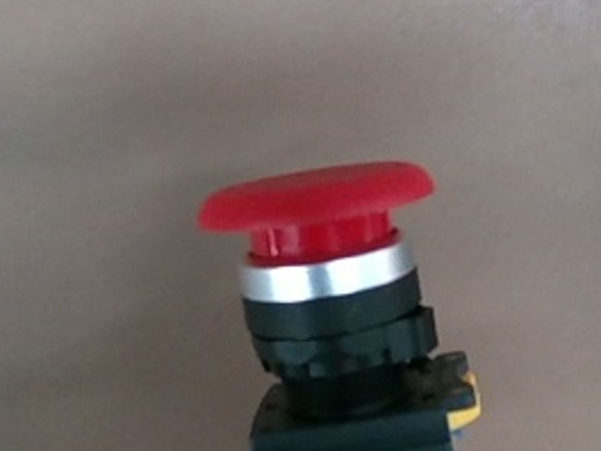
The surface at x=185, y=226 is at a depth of 26.8 cm.
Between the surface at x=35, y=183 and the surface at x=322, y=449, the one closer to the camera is the surface at x=322, y=449.
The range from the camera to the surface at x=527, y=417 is 27.0 cm.
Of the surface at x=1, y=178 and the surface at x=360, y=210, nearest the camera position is the surface at x=360, y=210.
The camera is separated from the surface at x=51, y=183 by 27.0 cm.
